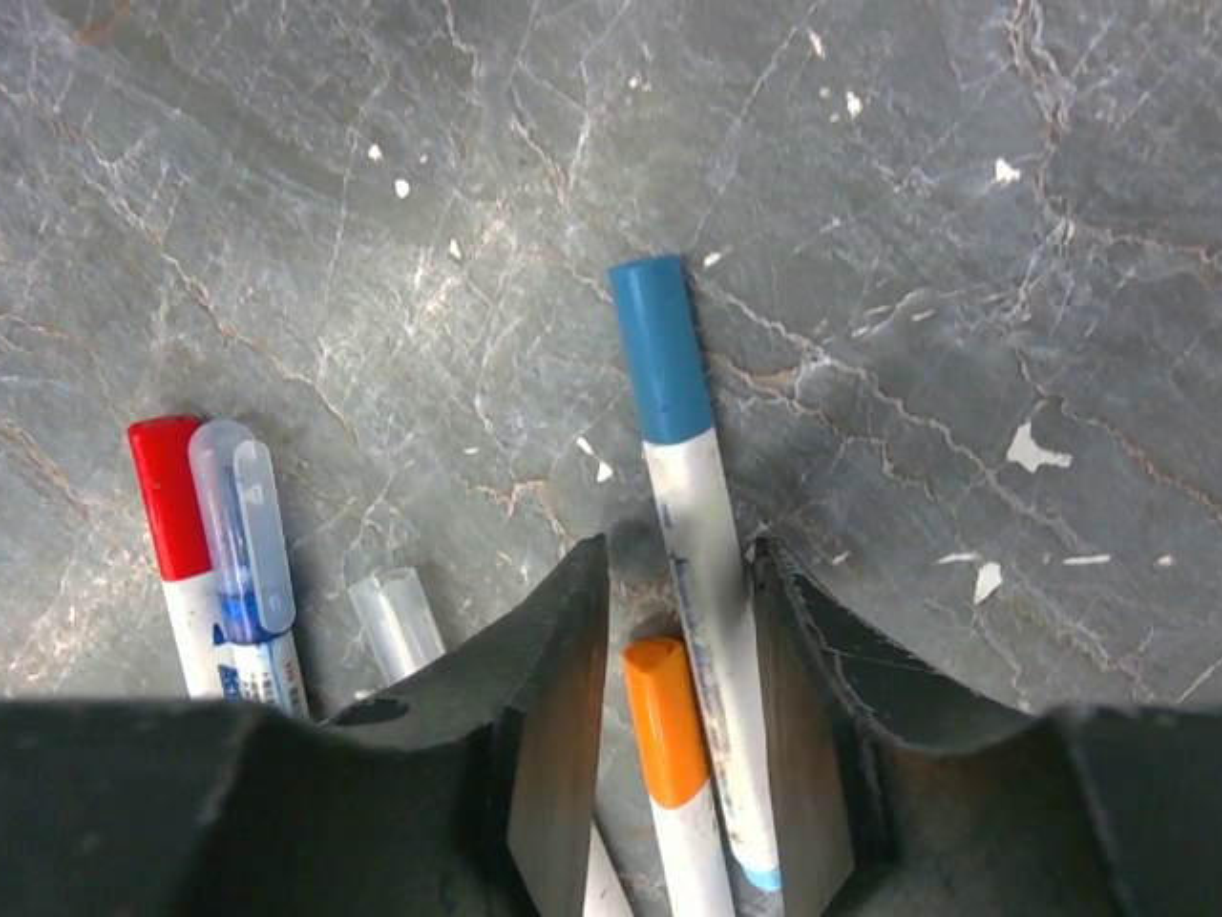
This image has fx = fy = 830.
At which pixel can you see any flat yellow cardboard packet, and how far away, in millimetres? flat yellow cardboard packet not found
